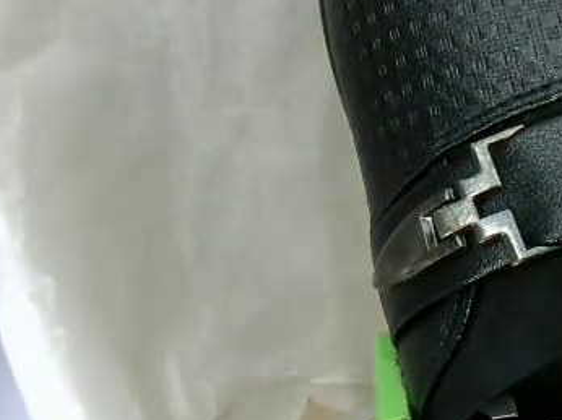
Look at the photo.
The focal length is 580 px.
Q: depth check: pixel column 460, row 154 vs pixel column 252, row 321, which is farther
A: pixel column 252, row 321
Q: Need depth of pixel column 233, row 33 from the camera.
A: approximately 22.7 cm
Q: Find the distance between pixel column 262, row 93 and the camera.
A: approximately 23.8 cm
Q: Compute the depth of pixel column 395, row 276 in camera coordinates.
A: approximately 10.3 cm
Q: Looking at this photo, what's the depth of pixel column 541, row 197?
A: approximately 8.3 cm
